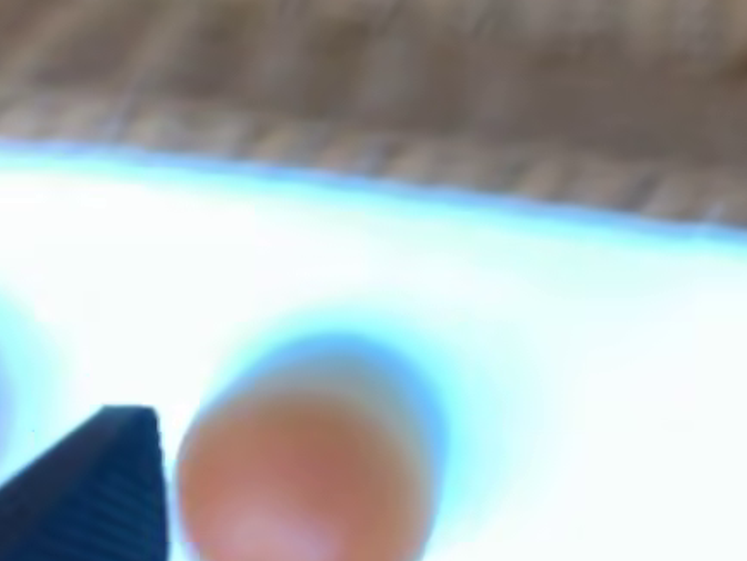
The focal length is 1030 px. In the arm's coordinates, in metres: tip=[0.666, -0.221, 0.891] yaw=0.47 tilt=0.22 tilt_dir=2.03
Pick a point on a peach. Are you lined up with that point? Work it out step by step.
Peach: pixel (302, 484)
Spot straight below the gripper: (487, 202)
Offset right in the image ~ -0.046 m
Offset up in the image ~ -0.062 m
Image right, in the arm's axes = (cos(yaw), sin(yaw)) = (cos(0.47), sin(0.47)) = (0.892, 0.453)
Image up, in the arm's axes = (-sin(yaw), cos(yaw)) = (-0.453, 0.892)
Move = offset right * image right + offset up * image up = -0.046 * (0.892, 0.453) + (-0.062) * (-0.453, 0.892) = (-0.013, -0.076) m
Goal = tip + move = (0.666, -0.221) + (-0.013, -0.076) = (0.653, -0.297) m
Distance to move = sqrt((-0.013)**2 + (-0.076)**2) = 0.077 m
Lined up (within 0.02 m)? 0.077 >= 0.02, so no
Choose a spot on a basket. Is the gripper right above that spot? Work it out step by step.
Basket: pixel (439, 28)
Spot straight below the gripper: (487, 202)
Offset right in the image ~ -0.012 m
Offset up in the image ~ 0.047 m
Image right, in the arm's axes = (cos(yaw), sin(yaw)) = (cos(0.47), sin(0.47)) = (0.892, 0.453)
Image up, in the arm's axes = (-sin(yaw), cos(yaw)) = (-0.453, 0.892)
Move = offset right * image right + offset up * image up = -0.012 * (0.892, 0.453) + 0.047 * (-0.453, 0.892) = (-0.032, 0.036) m
Goal = tip + move = (0.666, -0.221) + (-0.032, 0.036) = (0.634, -0.185) m
Distance to move = sqrt((-0.032)**2 + 0.036**2) = 0.048 m
Lined up (within 0.02 m)? 0.048 >= 0.02, so no
